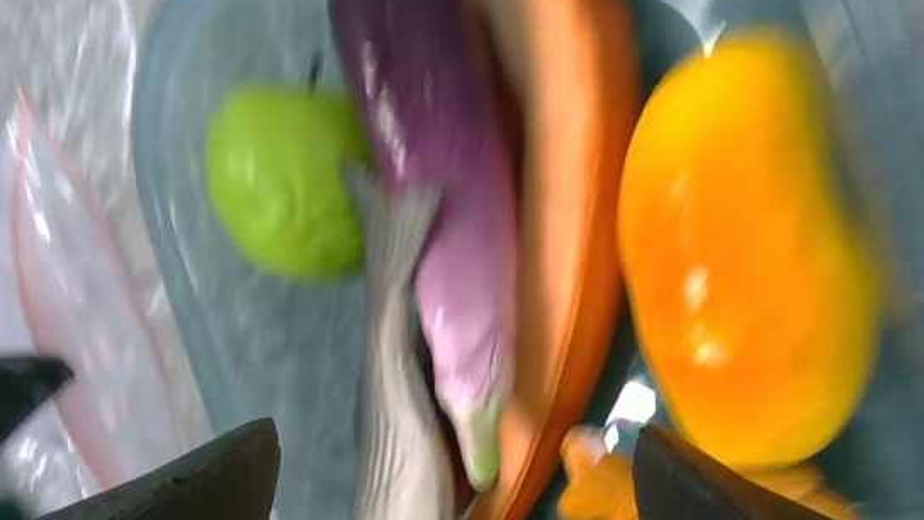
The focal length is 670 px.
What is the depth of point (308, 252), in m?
0.238
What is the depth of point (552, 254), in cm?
20.8
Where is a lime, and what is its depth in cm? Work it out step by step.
Pixel: (284, 179)
Opposite edges: (256, 85), (328, 277)
Size in pixels = sqrt((328 - 256)^2 + (277 - 85)^2) = 205 px
Physical size: about 7.0 cm
Depth = focal length * physical size / size in pixels = 670 * 7.0 / 205 = 22.9 cm
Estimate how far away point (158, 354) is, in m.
0.438
